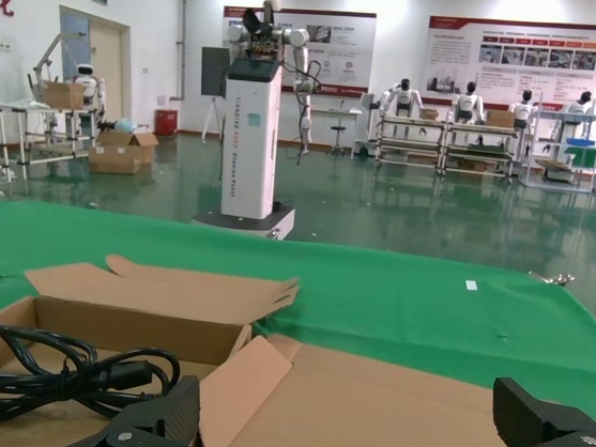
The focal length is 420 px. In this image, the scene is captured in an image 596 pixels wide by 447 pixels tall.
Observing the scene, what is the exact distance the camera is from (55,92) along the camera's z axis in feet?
15.75

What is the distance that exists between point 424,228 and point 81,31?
502.6 centimetres

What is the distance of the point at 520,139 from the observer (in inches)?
215.42

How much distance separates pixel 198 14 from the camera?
6.75 metres

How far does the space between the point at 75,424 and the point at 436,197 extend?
15.016ft

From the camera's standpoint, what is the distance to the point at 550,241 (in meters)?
3.43

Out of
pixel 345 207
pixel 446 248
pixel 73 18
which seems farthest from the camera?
pixel 73 18

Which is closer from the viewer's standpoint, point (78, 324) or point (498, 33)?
point (78, 324)

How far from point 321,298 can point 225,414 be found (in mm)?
309

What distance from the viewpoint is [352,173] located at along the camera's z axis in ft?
17.66

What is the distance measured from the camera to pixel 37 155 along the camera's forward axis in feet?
16.26

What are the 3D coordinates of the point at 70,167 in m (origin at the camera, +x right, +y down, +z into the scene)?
(-2.597, -0.642, 4.842)

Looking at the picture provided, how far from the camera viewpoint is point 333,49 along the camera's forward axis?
6.32m

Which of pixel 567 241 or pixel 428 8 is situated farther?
pixel 428 8

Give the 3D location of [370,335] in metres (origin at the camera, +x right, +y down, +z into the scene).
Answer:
(0.093, 0.142, 0.534)

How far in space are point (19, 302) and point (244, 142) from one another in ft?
6.81

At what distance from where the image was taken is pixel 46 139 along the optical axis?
5.01m

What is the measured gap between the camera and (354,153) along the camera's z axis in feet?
21.12

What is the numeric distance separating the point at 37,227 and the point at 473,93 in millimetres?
6202

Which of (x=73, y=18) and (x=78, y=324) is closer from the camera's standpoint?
(x=78, y=324)

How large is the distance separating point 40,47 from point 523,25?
249.60 inches

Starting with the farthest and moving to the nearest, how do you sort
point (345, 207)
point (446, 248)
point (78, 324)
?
point (345, 207) → point (446, 248) → point (78, 324)

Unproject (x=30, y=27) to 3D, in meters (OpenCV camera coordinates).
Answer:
(-3.100, -2.279, 4.879)
